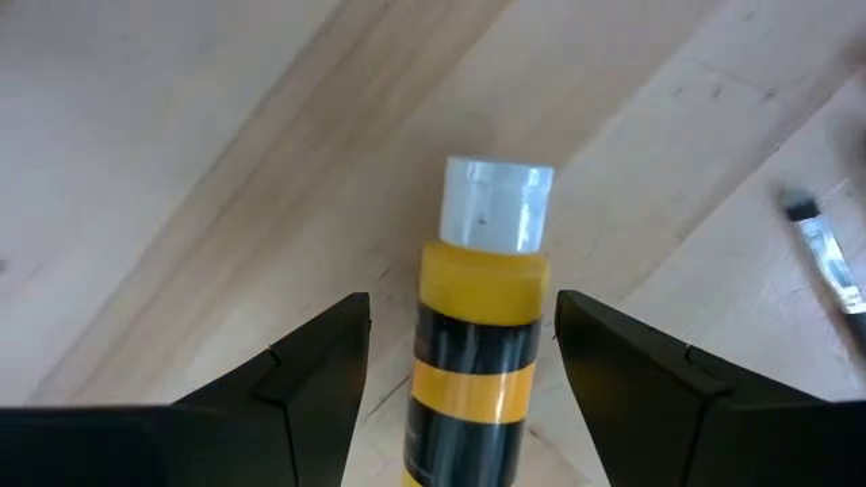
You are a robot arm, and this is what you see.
Q1. What vertical offset, in the gripper frame, lies between the yellow paint bottle located at column 482, row 344 and the gripper's approach axis? [centimeters]
A1. down by 0.2 centimeters

Q2. For the yellow paint bottle located at column 482, row 344, what's the left/right correction for the gripper? [centimeters]
A2. right by 0.2 centimeters

